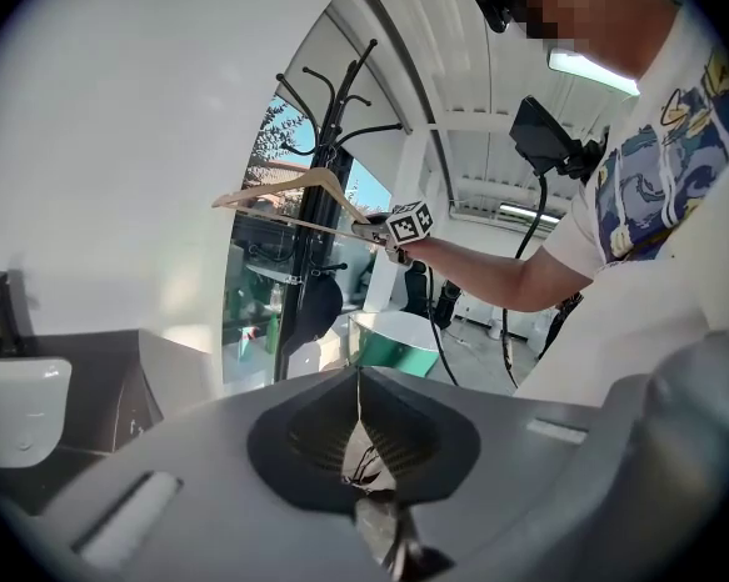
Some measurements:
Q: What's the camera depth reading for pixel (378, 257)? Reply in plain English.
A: Measured from the camera, pixel (378, 257) is 192.6 centimeters away.
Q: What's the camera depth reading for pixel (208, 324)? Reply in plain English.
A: Measured from the camera, pixel (208, 324) is 55.5 centimeters away.
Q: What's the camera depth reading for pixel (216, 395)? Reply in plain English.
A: Measured from the camera, pixel (216, 395) is 64.0 centimeters away.
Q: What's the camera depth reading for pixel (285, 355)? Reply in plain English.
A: Measured from the camera, pixel (285, 355) is 57.4 centimeters away.
